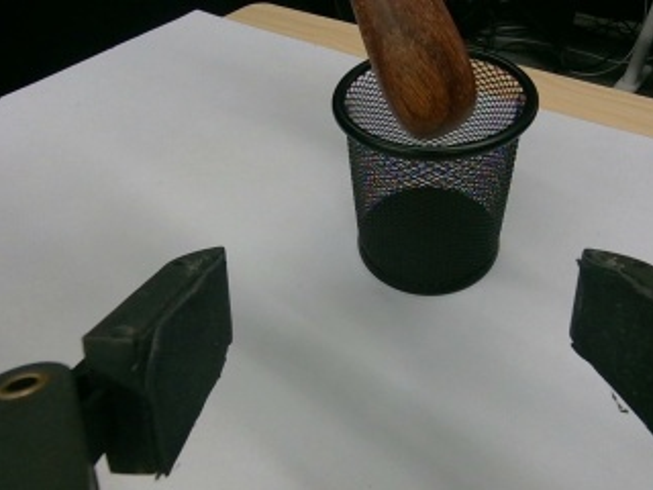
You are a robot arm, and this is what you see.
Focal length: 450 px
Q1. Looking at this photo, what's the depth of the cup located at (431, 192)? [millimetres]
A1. Maybe 187 mm.

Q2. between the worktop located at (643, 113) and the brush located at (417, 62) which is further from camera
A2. The worktop sits farther back.

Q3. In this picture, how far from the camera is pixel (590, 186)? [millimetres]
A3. I'd estimate 275 mm.

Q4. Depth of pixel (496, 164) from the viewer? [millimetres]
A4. The camera is 185 mm from pixel (496, 164).

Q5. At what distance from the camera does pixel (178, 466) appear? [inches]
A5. Its depth is about 7.9 in.

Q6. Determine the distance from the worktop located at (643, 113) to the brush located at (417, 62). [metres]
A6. Best guess: 0.332 m.

